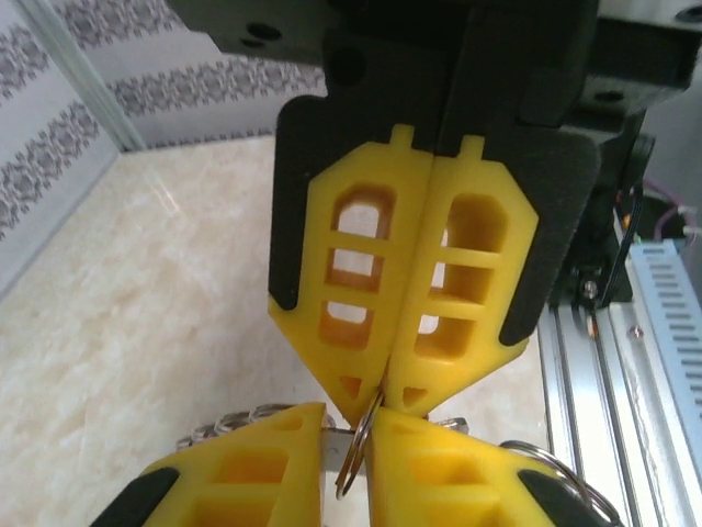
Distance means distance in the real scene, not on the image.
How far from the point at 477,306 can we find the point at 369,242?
24 mm

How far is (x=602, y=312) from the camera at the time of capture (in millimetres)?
378

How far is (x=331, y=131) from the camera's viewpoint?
71 mm

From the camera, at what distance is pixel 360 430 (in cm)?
8.6

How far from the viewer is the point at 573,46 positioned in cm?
6.4

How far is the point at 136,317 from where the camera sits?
0.522m

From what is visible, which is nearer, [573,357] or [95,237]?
[573,357]

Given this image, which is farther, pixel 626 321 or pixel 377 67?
pixel 626 321

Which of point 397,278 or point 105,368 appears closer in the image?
point 397,278

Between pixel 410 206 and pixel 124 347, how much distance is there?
50.7 centimetres

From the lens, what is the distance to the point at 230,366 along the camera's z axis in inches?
17.39

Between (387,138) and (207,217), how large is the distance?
588 mm

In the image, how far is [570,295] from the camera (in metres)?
0.393

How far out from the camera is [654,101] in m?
0.092

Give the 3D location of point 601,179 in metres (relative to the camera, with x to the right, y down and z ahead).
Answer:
(0.208, -0.071, 0.345)

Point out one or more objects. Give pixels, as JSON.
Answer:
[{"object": "keyring", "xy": [353, 461]}]

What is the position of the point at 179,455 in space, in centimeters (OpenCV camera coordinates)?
(-2.7, 3.0, 6.9)

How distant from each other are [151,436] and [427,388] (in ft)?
1.327
